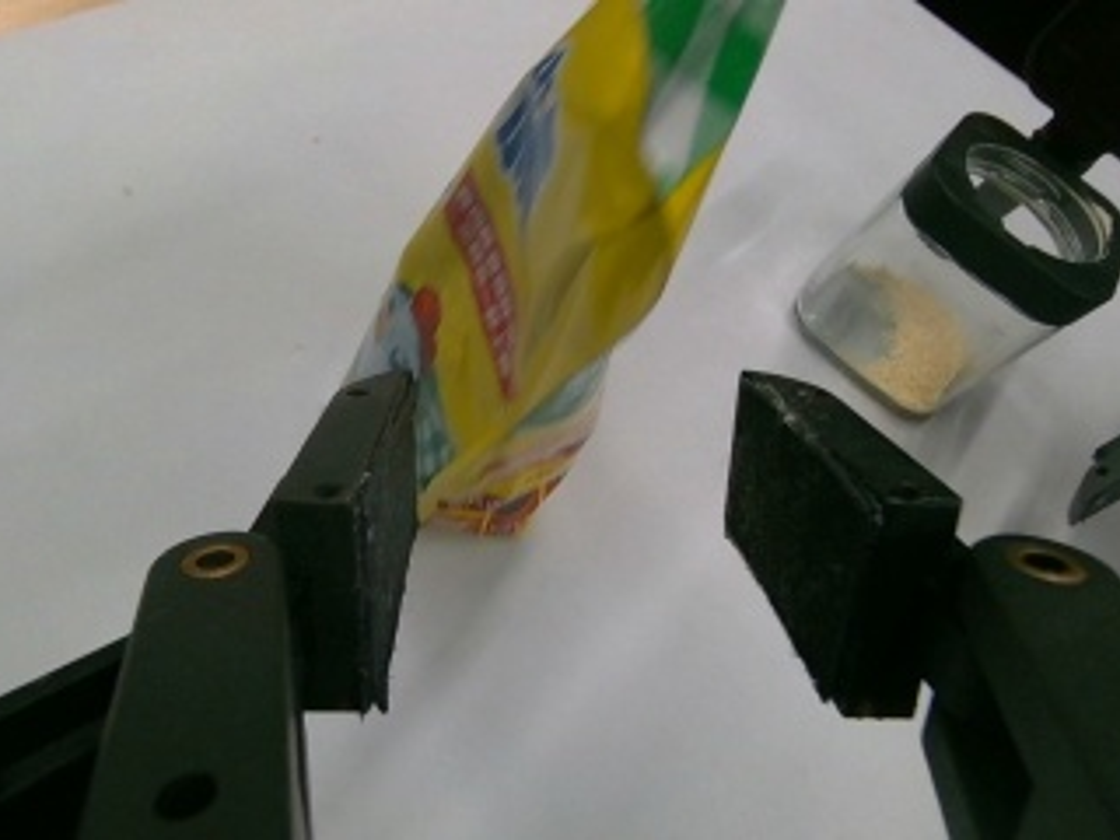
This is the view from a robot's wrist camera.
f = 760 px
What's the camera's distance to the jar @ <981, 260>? 25.2 cm
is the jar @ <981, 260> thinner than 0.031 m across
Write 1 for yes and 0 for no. 0
